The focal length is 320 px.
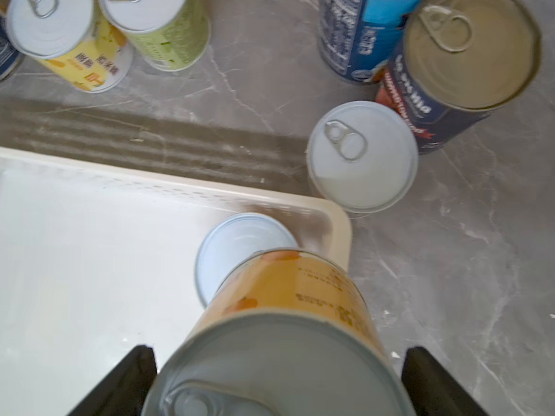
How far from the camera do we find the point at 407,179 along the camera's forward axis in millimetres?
220

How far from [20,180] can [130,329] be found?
0.570 feet

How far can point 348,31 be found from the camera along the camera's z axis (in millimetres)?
221

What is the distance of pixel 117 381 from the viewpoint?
8.3 centimetres

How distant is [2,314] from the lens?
29.6cm

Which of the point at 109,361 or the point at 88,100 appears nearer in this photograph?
the point at 109,361

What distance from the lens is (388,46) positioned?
0.227 metres

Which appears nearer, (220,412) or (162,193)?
(220,412)

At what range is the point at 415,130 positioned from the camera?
219 mm

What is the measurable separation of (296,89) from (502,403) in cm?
29.5

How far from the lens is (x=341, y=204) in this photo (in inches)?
8.73

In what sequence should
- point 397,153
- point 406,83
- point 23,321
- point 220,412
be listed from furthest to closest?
point 23,321 > point 397,153 > point 406,83 > point 220,412

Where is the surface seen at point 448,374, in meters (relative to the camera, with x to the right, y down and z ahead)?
(0.044, 0.040, 0.086)

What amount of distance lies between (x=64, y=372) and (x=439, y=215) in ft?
1.152

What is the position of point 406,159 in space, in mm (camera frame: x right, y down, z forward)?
(89, -32, 221)

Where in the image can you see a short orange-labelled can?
[282,386]

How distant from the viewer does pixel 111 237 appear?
29.2cm

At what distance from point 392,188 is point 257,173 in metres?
0.121
